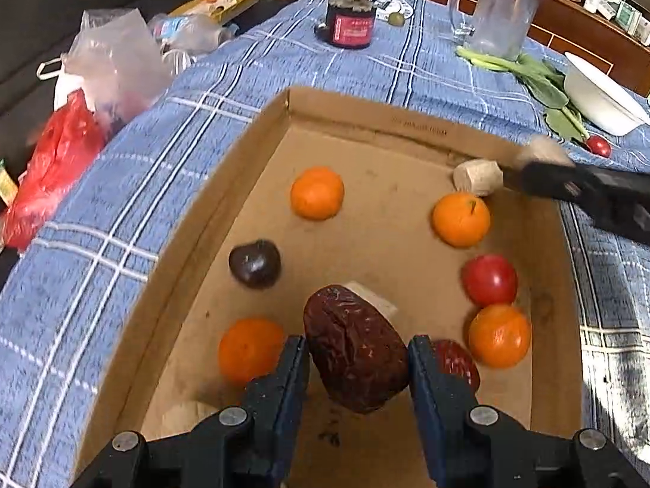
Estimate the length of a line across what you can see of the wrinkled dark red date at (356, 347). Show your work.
True size ≈ 4.5 cm
Edges: (325, 286), (385, 405)
Size in the image = √((385 − 325)² + (405 − 286)²) = 133 px
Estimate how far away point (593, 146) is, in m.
0.324
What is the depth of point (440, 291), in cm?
20.8
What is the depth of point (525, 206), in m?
0.261
